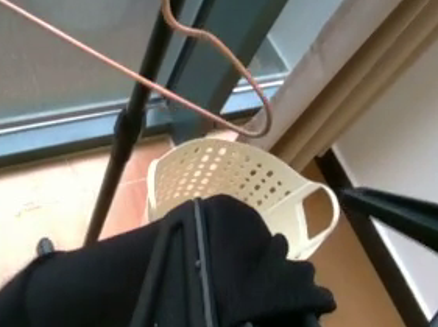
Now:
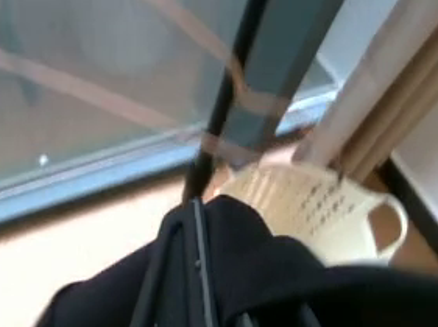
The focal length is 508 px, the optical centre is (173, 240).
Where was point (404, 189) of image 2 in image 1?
[340, 180]
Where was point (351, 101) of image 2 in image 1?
[298, 86]
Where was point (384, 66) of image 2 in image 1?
[333, 53]
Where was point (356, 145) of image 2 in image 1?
[298, 133]
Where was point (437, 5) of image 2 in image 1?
out of view
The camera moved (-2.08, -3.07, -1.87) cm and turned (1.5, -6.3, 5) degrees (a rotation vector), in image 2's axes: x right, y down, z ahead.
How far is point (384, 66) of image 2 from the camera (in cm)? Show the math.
Match in image 1: (333, 53)
Lens distortion: small
Without the rotation = (333, 53) rotated by (-1.5, 6.3, -5) degrees = (378, 45)
Parallax in y = 45 - 66 = -21 px
Pixels from centre = 45 - 240 = -195 px
Depth = (focal length × move down - pixels from centre × move ahead) / parallax = (508 × (-3.07) - (-195) × (-1.87)) / (-21) = (-1559.56 - 364.65) / (-21) = -1924.21 / (-21) = 91.6 cm
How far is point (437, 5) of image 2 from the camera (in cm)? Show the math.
Match in image 1: out of view, so can't triangulate
Depth ≈ 77.2 cm
